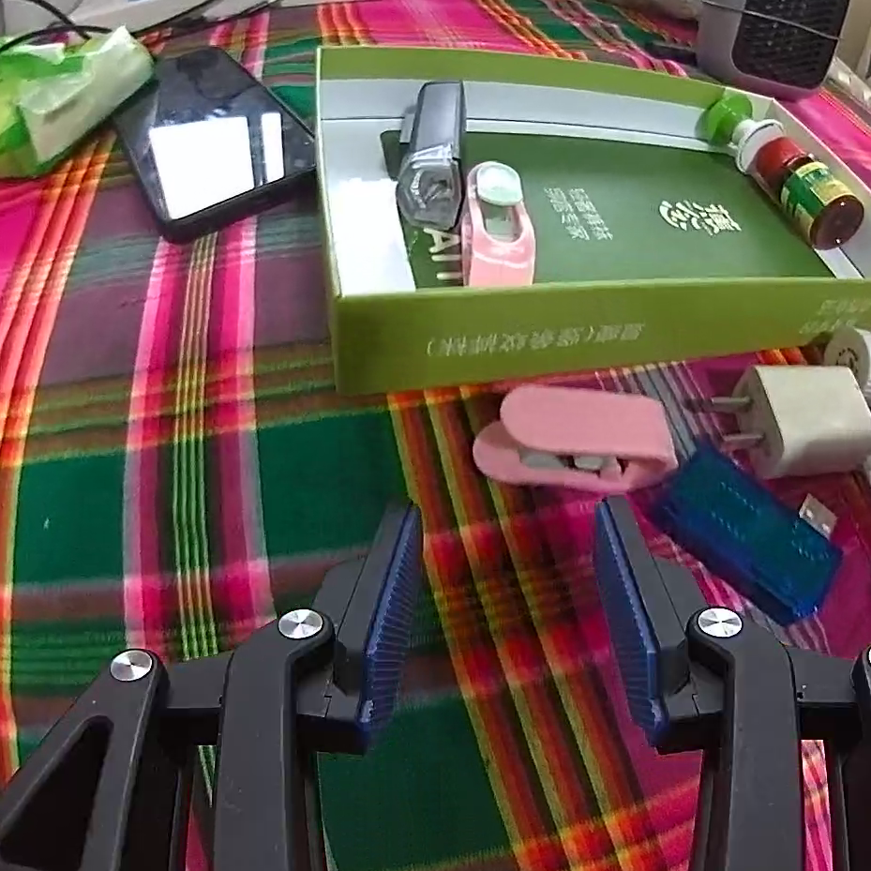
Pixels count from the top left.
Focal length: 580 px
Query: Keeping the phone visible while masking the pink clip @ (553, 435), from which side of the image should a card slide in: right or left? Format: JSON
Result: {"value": "right"}
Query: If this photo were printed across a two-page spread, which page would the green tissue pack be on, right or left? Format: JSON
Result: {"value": "left"}
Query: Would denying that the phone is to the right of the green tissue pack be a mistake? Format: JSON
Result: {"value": "yes"}
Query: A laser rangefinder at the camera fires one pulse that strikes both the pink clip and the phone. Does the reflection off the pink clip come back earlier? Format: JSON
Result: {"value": "yes"}
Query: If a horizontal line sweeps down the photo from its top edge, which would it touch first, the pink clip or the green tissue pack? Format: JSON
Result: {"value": "the green tissue pack"}
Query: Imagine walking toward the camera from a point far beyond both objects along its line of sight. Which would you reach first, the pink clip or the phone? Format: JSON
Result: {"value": "the phone"}
